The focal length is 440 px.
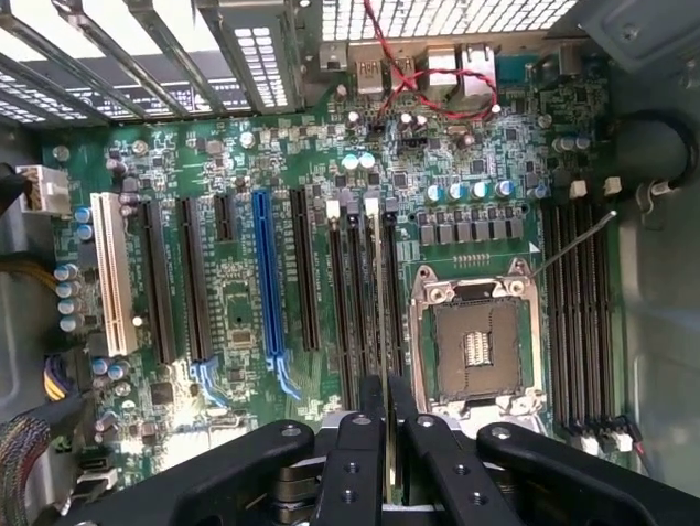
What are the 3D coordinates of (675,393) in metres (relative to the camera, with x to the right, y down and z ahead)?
(0.173, 0.069, 0.227)

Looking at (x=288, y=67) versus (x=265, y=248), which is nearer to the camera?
(x=288, y=67)

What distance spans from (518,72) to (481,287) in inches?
4.89

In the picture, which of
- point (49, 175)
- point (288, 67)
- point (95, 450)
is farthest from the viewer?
point (95, 450)

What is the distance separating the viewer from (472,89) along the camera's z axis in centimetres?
22.0

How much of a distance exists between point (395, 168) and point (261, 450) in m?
0.187

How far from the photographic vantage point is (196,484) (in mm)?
81

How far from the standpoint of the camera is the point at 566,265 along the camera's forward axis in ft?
0.830

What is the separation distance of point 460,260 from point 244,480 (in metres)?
0.191

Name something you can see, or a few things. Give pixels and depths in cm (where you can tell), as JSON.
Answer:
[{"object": "ram", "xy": [380, 298]}, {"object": "socket", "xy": [475, 342], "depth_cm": 25.4}]

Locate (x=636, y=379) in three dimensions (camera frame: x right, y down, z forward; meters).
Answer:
(0.171, 0.070, 0.255)

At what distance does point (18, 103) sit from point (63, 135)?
0.040 m

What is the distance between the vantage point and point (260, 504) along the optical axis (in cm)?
9.5

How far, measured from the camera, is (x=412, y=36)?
0.687ft

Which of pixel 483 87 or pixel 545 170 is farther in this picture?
pixel 545 170

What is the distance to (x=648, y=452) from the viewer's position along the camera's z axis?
0.816 ft

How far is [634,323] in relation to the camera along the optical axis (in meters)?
0.255

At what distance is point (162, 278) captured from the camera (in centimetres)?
23.7
